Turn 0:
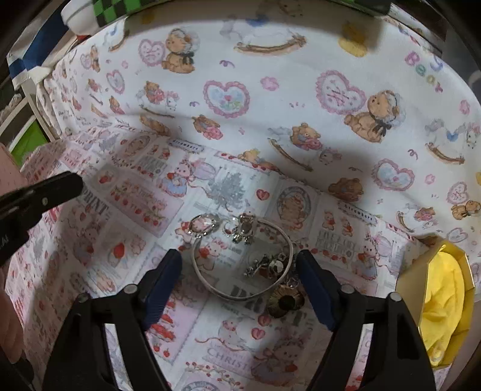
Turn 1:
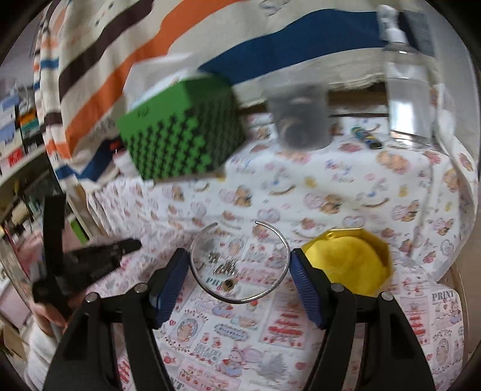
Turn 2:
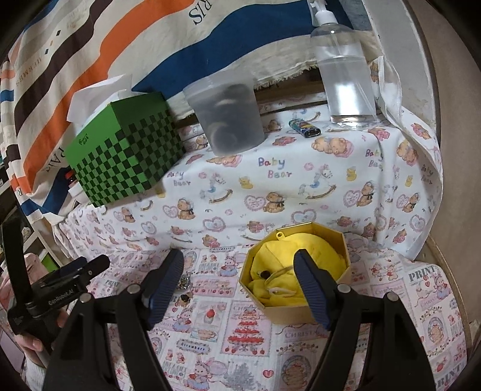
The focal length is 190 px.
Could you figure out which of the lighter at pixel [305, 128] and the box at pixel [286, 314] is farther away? lighter
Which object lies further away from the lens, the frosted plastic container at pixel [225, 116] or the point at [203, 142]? point at [203, 142]
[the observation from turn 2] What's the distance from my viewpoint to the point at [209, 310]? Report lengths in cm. 20.3
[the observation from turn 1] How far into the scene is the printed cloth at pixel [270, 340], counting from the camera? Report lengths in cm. 16.1
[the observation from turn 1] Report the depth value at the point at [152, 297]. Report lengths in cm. 6.8
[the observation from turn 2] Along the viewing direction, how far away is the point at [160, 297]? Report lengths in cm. 7.3
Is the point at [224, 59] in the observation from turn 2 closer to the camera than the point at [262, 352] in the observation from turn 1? no
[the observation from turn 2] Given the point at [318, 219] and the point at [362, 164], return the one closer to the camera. point at [362, 164]
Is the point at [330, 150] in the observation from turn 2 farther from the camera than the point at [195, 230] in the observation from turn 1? no
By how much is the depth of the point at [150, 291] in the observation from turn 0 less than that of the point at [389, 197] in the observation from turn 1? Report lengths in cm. 10.7
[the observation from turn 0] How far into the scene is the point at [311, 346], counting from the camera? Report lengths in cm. 8.7
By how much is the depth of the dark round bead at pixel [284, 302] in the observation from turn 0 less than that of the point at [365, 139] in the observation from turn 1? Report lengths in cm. 8.8
